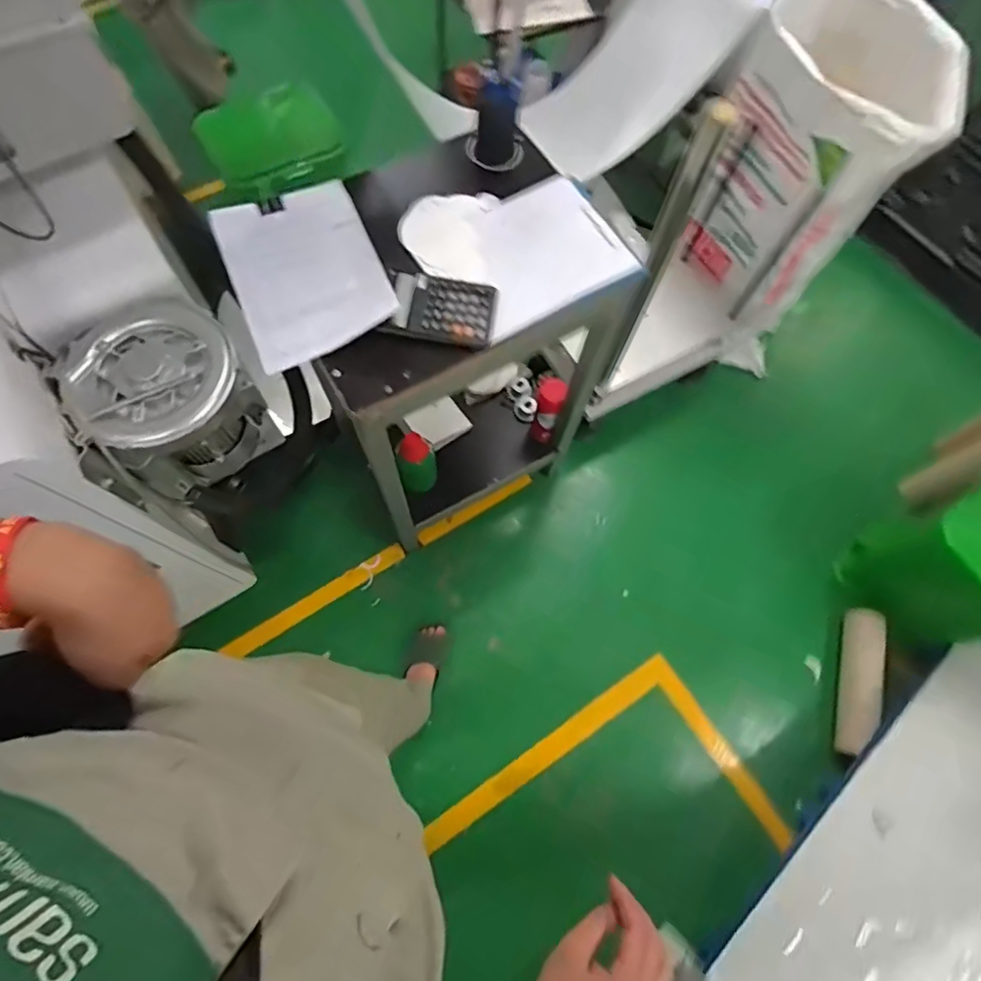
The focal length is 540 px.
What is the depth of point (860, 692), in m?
1.32
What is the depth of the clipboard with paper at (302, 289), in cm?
80.5
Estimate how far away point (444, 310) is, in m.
0.78
